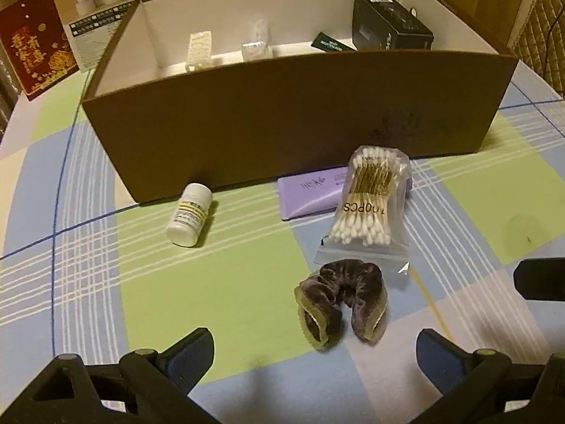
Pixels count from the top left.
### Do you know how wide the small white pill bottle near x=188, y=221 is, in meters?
0.027 m.

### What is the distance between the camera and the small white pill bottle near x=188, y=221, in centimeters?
25.6 cm.

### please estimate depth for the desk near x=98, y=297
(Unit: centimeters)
24.6 cm.

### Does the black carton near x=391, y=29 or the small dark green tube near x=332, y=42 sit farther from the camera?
The small dark green tube.

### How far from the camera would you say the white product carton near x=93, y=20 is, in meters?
0.357 m.

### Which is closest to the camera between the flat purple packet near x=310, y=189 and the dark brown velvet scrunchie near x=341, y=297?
The dark brown velvet scrunchie.

